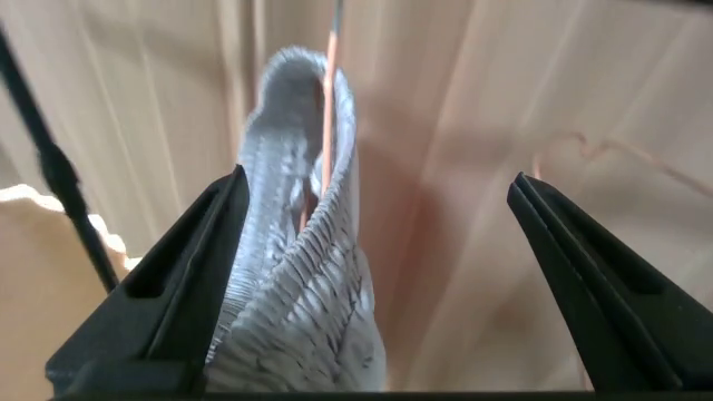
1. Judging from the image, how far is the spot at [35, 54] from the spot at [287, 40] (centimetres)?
42
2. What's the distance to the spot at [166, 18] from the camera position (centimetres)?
39
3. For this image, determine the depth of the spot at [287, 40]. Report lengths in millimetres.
371
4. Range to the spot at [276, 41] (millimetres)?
377
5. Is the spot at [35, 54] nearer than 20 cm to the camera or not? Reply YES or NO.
NO
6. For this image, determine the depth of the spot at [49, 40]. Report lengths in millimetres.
487
